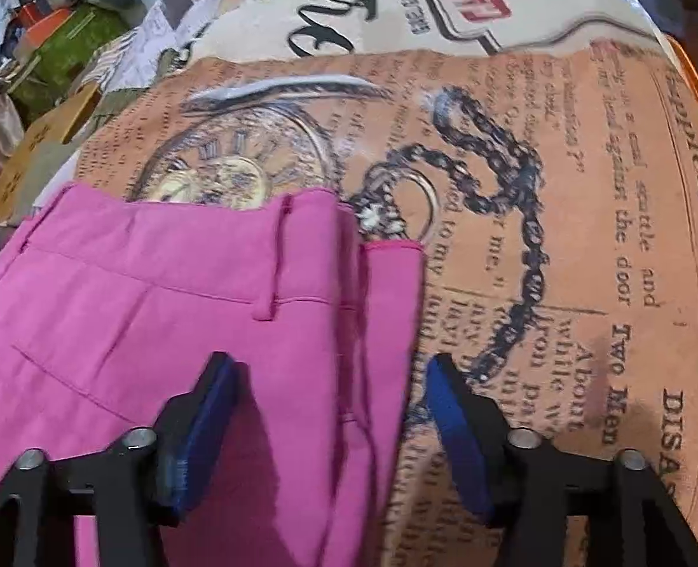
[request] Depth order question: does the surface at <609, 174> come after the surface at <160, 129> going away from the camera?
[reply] No
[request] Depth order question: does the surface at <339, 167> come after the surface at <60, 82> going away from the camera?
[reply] No
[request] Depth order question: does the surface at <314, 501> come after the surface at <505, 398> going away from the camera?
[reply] No
